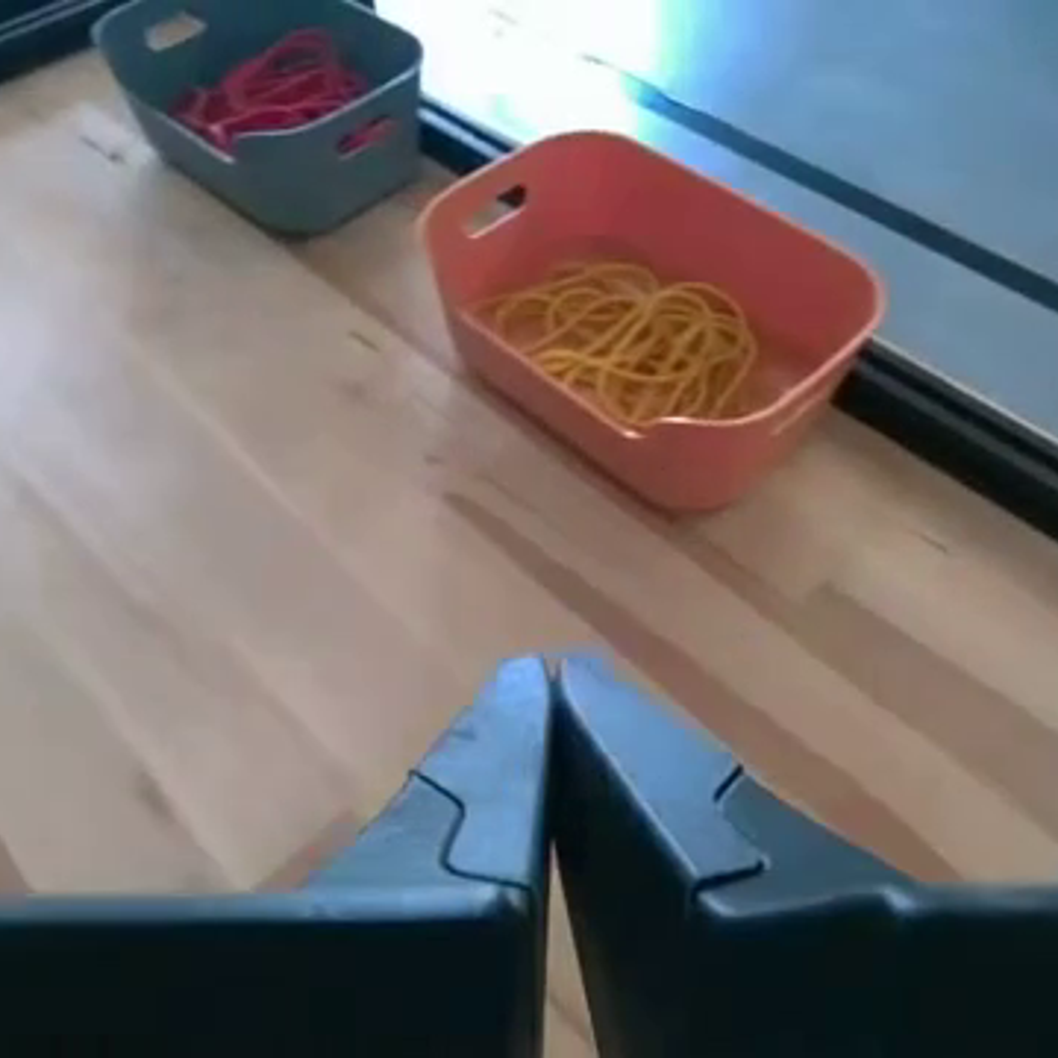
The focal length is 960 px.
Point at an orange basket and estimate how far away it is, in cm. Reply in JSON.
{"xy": [603, 201], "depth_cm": 39.2}
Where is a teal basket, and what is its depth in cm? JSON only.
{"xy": [171, 42], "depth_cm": 47.7}
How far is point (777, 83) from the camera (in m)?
2.076
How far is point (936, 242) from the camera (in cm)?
174.1
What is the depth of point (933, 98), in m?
2.019
